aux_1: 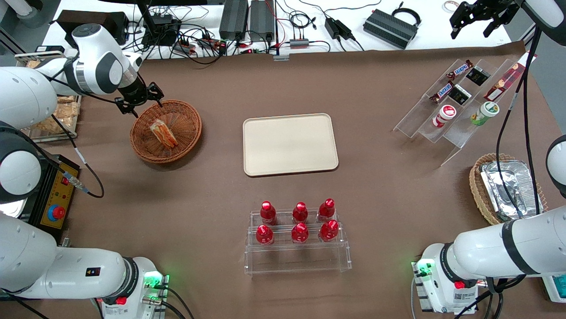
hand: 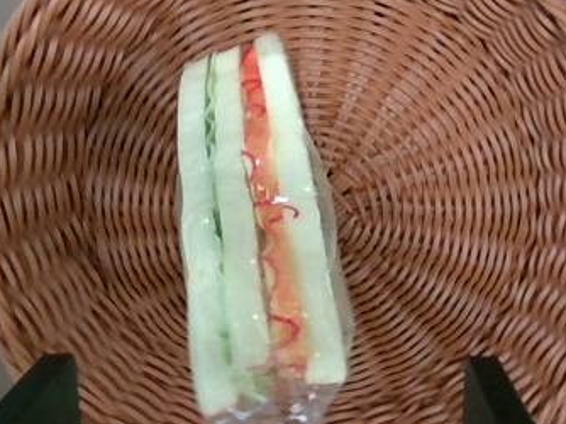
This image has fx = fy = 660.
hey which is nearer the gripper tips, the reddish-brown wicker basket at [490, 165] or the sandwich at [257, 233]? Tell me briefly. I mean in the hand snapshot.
My pick is the sandwich.
